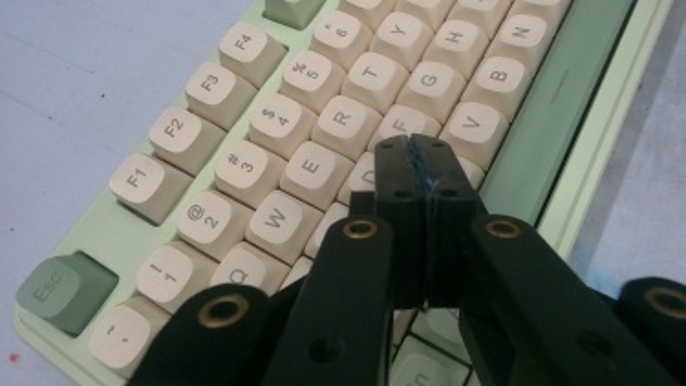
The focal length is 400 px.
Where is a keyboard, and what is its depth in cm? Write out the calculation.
Pixel: (489, 63)
Opposite edges: (82, 216), (650, 46)
Apparent size = sqrt((650 - 82)^2 + (216 - 46)^2) = 593 px
Actual size: about 19.5 cm
Depth = focal length * actual size / apparent size = 400 * 19.5 / 593 = 13.2 cm
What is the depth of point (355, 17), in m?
0.140
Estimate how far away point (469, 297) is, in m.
0.083
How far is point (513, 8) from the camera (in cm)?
13.5
